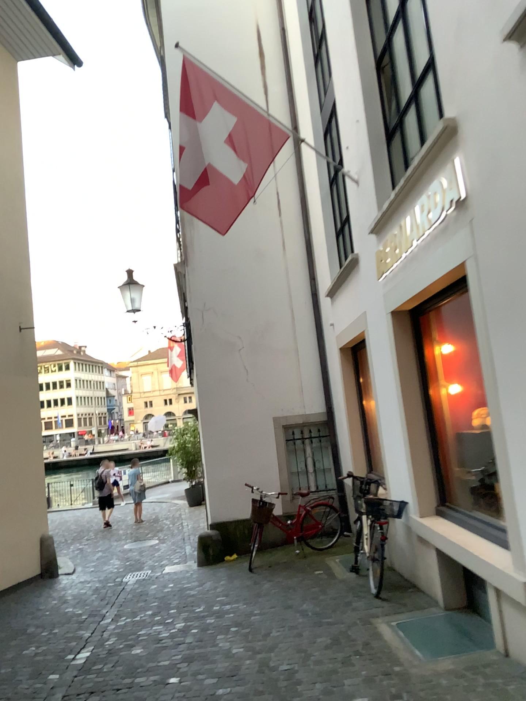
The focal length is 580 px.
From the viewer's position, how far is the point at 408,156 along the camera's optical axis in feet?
16.2

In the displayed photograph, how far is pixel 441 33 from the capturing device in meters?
3.72

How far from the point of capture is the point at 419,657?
12.9ft

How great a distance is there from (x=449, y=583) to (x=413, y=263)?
252 cm

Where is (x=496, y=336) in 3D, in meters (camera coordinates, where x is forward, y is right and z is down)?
(3.39, 1.36, -0.04)

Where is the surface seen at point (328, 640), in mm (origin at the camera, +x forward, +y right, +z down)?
(4465, 512, 2279)

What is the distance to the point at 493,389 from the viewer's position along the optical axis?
3451mm

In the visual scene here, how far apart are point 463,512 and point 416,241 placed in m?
2.11

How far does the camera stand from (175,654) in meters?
4.69

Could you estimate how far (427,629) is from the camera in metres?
4.32

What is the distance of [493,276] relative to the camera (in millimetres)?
3357

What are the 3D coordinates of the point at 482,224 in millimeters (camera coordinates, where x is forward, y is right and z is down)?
(3361, 1269, -682)

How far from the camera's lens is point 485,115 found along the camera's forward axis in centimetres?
316

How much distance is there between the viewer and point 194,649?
473 cm
